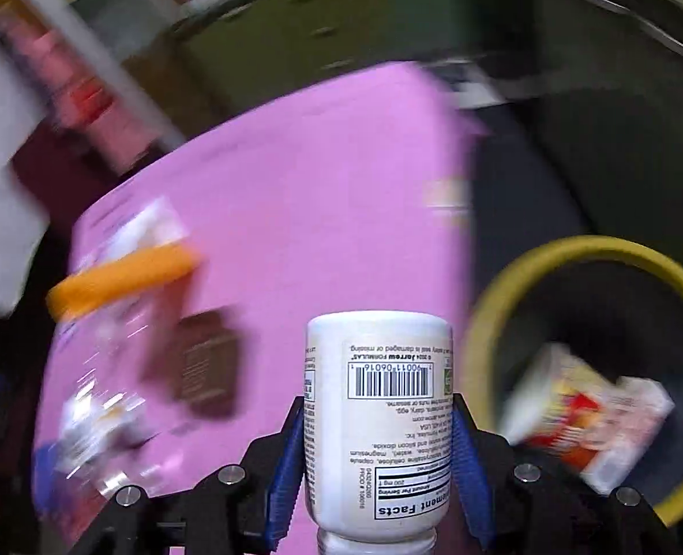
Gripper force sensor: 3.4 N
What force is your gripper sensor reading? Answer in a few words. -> 3.4 N
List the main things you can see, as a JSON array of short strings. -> ["white bottle with a printed label", "pink surface", "orange elongated object", "brown object", "round container with a yellow rim", "clear and white crumpled-looking items", "black and blue gripper fingers"]
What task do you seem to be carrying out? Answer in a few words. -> Picking up and moving a bottle
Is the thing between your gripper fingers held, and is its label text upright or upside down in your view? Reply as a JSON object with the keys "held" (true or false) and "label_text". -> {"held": true, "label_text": "upside down"}
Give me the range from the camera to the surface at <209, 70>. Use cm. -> Estimated at 149.9 cm.
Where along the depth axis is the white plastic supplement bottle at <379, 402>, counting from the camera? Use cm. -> Its depth is about 8.5 cm.
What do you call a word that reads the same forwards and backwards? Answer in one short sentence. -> It is called a palindrome.
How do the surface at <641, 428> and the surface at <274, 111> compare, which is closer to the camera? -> The surface at <641, 428> is in front.
